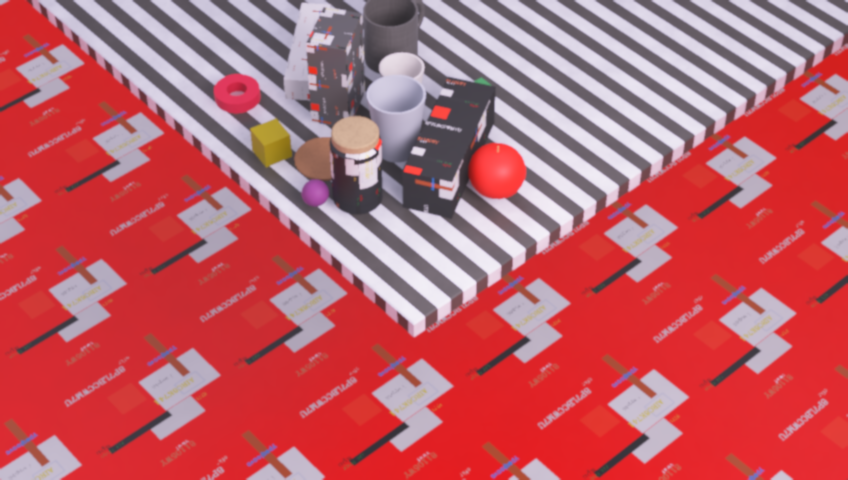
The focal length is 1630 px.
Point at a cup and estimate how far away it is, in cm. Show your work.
Location: (397, 114)
Edges: (396, 75), (396, 162)
Size in pixels = 162 − 75 = 87 px
Actual size ≈ 12.9 cm
Depth = focal length × actual size / size in pixels = 1630 × 12.9 / 87 = 241.7 cm
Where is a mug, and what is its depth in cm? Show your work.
Location: (390, 29)
Edges: (364, 37), (417, 37)
Size in pixels = 417 − 364 = 53 px
Actual size ≈ 8.2 cm
Depth = focal length × actual size / size in pixels = 1630 × 8.2 / 53 = 252.2 cm
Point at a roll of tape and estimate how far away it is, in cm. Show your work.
Location: (240, 100)
Edges: (214, 93), (259, 93)
Size in pixels = 259 − 214 = 45 px
Actual size ≈ 6.9 cm
Depth = focal length × actual size / size in pixels = 1630 × 6.9 / 45 = 249.9 cm
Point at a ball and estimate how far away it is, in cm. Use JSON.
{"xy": [315, 193], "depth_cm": 235.2}
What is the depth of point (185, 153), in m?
3.72
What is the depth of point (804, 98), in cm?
385.1
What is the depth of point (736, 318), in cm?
338.1
